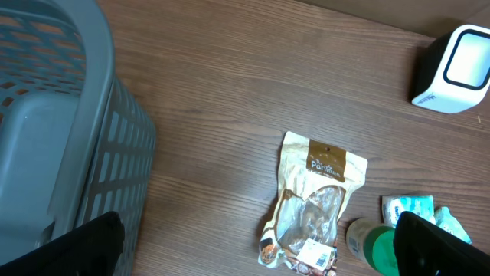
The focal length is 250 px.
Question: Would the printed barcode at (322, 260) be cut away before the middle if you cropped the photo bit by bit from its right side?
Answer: yes

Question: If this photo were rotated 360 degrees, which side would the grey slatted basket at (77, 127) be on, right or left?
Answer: left

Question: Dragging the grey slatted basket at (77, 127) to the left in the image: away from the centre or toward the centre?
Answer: away from the centre

